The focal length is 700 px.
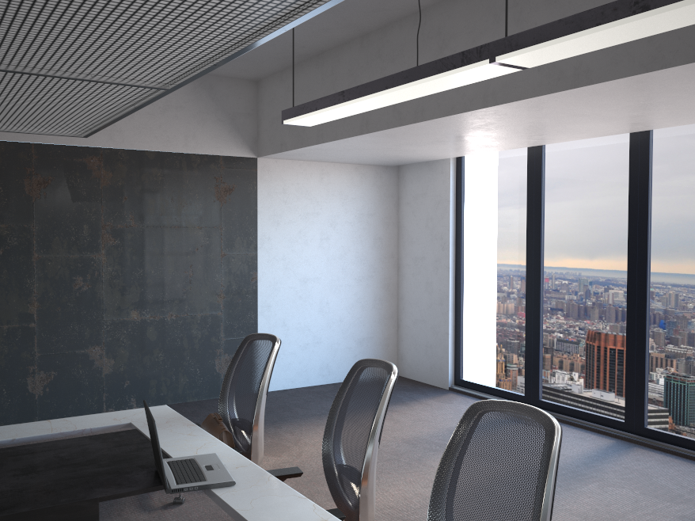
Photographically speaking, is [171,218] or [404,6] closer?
[404,6]

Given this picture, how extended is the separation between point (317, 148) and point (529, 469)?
16.4 ft

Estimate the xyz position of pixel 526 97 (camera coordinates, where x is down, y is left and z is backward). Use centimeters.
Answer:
(-99, -109, -425)

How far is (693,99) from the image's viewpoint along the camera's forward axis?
423 centimetres

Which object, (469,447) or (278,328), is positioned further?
(278,328)

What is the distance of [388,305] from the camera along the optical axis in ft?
27.9

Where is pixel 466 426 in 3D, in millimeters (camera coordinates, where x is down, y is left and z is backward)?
(559, -402, -2361)

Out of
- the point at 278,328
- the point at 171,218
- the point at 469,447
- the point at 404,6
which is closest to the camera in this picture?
the point at 469,447

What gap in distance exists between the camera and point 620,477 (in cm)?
495

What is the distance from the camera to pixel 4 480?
9.10ft

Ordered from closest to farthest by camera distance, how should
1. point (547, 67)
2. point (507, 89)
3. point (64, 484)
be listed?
point (64, 484)
point (547, 67)
point (507, 89)

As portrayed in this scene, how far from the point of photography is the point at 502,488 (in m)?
2.14

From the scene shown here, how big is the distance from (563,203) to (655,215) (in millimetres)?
950

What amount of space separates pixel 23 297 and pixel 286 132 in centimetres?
288

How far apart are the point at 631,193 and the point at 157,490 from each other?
184 inches

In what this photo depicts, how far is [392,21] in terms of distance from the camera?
539cm

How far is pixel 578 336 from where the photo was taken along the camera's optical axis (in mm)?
6369

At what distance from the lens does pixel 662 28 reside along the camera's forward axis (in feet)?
8.14

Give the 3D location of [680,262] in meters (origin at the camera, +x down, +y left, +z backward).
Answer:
(0.02, -2.62, -5.50)

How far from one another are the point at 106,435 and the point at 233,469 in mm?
857

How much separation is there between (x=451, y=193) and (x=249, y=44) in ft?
18.9

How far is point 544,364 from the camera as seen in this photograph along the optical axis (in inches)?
264

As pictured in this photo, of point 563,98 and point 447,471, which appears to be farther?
point 563,98
